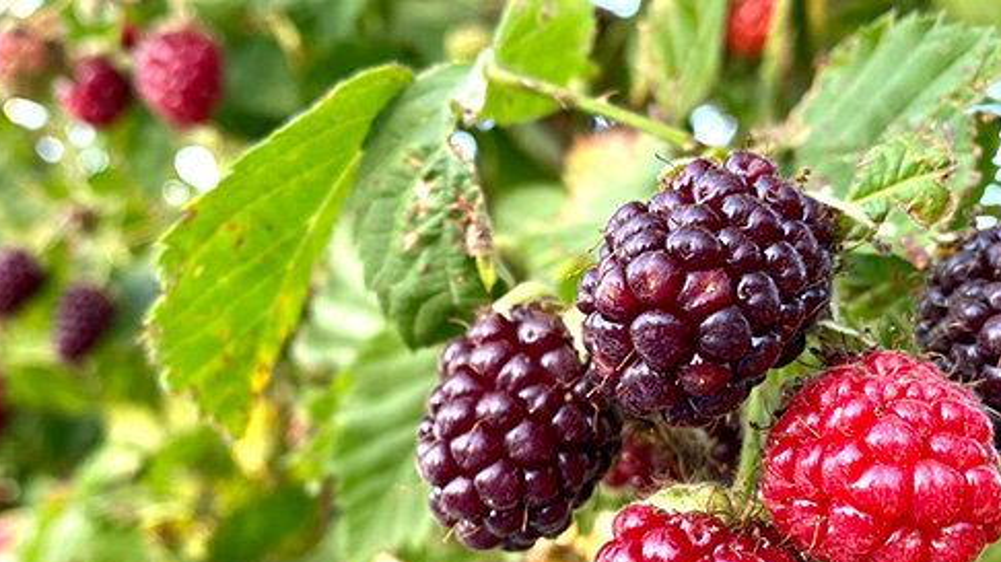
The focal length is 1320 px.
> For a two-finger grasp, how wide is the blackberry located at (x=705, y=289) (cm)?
The width across the blackberry located at (x=705, y=289) works out to 2.3 centimetres.
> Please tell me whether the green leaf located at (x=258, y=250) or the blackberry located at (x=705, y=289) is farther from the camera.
Of the pair the green leaf located at (x=258, y=250) and the blackberry located at (x=705, y=289), the one farther out is the green leaf.
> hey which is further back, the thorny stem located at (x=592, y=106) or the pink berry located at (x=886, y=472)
When the thorny stem located at (x=592, y=106) and the pink berry located at (x=886, y=472) are compared by camera distance, the farther is the thorny stem.
